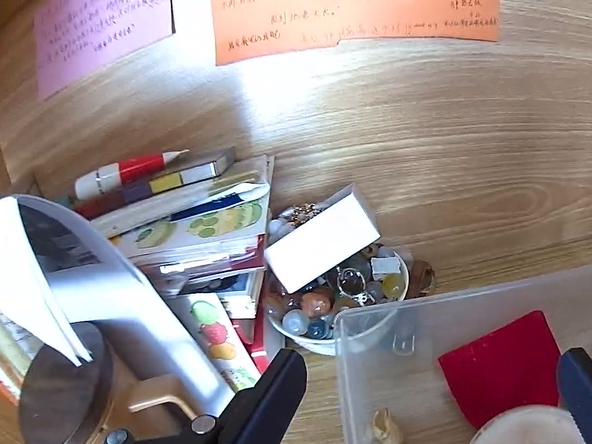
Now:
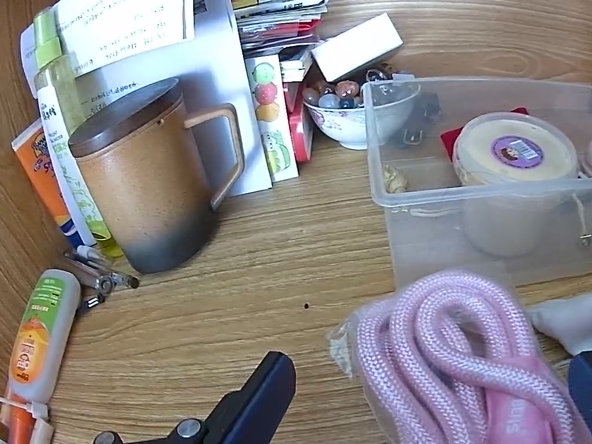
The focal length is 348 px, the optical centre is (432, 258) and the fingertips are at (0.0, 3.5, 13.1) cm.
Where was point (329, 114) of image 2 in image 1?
[299, 339]
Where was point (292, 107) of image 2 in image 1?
[251, 339]
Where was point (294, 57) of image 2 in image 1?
[237, 285]
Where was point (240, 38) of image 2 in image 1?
[157, 287]
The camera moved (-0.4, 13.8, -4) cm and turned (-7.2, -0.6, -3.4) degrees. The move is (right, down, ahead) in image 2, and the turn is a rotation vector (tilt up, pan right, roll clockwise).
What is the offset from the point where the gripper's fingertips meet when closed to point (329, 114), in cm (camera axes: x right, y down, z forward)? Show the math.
In image 1: (299, 339)
Lens distortion: too large to triangulate
Depth ≈ 25.9 cm
Right of the camera ≈ -8.4 cm
Down from the camera ≈ -11.8 cm
Offset = (right, down, depth) - fingertips = (-8.4, -11.8, 25.9) - (0.0, 3.5, 13.1) = (-8.4, -15.3, 12.8) cm
Is that point where the fingertips would close? no
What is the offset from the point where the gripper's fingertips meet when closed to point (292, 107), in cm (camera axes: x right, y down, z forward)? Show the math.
In image 1: (251, 339)
Lens distortion: too large to triangulate
Depth ≈ 24.0 cm
Right of the camera ≈ -11.1 cm
Down from the camera ≈ -11.9 cm
Offset = (right, down, depth) - fingertips = (-11.1, -11.9, 24.0) - (0.0, 3.5, 13.1) = (-11.1, -15.4, 10.9) cm
Is that point where the fingertips would close? no
